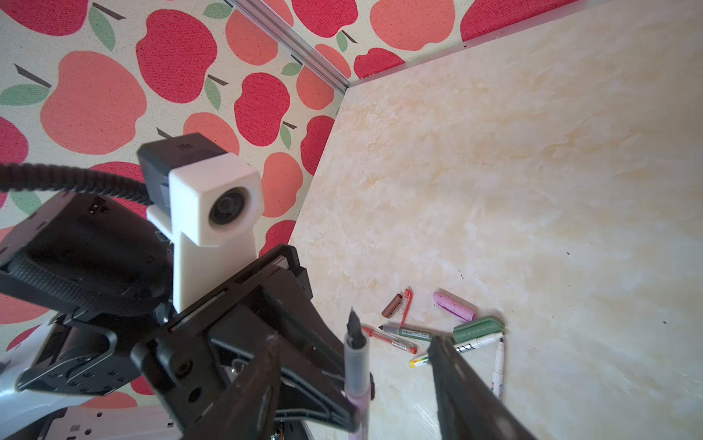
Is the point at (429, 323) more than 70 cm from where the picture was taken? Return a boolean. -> False
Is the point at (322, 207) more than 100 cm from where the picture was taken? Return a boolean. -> False
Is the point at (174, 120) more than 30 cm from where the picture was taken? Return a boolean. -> True
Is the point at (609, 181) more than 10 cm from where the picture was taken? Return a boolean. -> True
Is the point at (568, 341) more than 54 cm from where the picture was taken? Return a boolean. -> False
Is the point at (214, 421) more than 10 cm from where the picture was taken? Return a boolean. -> False
